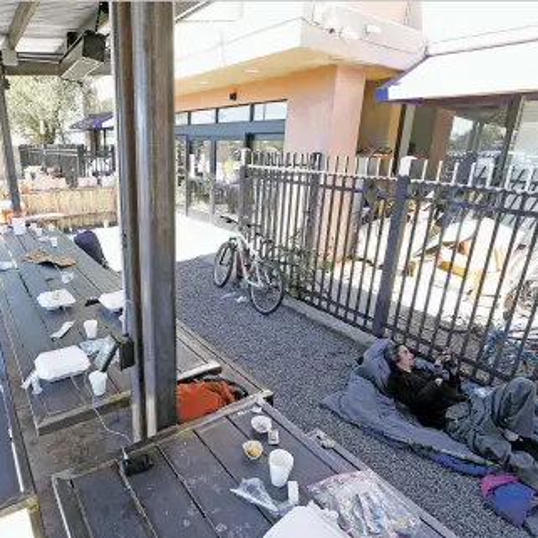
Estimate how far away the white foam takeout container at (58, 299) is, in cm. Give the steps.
Edge pixels: (38, 303), (73, 296)
Actual size ≈ 29.7 cm
Size in the image = √((73 − 38)² + (303 − 296)²) = 36 px
Focal length ≈ 390 px
Distance from the camera = focal length × actual size / size in the image = 390 × 29.7 / 36 = 321.8 cm
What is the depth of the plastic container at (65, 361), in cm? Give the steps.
Edge pixels: (34, 371), (88, 358)
Actual size ≈ 32.8 cm
Size in the image = √((88 − 34)² + (371 − 358)²) = 56 px
Distance from the camera = focal length × actual size / size in the image = 390 × 32.8 / 56 = 228.4 cm
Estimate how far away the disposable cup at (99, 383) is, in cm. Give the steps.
Edge pixels: (97, 370), (97, 396)
Actual size ≈ 14.5 cm
Size in the image = 396 − 370 = 26 px
Distance from the camera = focal length × actual size / size in the image = 390 × 14.5 / 26 = 217.5 cm
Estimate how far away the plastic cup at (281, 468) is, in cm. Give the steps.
Edge pixels: (280, 448), (280, 487)
Actual size ≈ 15.8 cm
Size in the image = 487 − 448 = 39 px
Distance from the camera = focal length × actual size / size in the image = 390 × 15.8 / 39 = 158.0 cm
